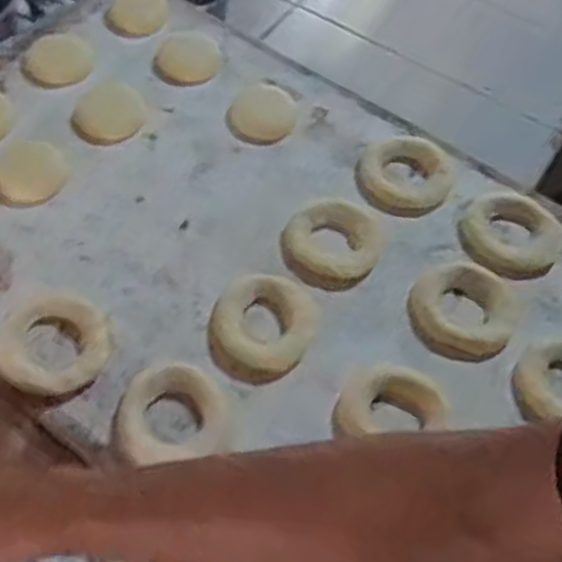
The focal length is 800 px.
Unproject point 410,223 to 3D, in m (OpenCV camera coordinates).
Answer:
(0.103, -0.048, 0.670)

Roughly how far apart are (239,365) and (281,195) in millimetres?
172

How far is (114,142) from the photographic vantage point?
0.673 metres

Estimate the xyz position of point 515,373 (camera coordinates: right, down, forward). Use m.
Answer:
(0.164, 0.065, 0.607)

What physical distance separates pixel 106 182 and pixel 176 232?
7.4 centimetres

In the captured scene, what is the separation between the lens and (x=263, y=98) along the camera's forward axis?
71.9cm

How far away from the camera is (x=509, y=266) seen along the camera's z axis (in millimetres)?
664

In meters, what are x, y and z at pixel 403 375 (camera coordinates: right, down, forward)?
(0.084, 0.066, 0.589)

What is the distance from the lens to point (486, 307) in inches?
24.87

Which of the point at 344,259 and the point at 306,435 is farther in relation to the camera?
the point at 344,259

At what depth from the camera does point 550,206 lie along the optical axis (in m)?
0.699

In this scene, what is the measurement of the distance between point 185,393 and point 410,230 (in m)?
0.235

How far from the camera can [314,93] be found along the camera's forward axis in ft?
2.423

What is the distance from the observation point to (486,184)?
0.705 m

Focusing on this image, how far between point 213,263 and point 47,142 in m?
0.189

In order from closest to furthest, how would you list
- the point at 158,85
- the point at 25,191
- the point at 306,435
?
the point at 306,435
the point at 25,191
the point at 158,85

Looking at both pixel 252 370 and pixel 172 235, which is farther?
pixel 172 235

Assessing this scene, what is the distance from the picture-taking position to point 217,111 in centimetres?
70.0

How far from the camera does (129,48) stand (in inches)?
28.94

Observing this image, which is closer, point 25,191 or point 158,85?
point 25,191

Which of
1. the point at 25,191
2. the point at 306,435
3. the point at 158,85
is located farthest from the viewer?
the point at 158,85

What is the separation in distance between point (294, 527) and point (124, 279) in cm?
26.9

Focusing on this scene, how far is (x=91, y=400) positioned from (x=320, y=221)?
23.6 centimetres
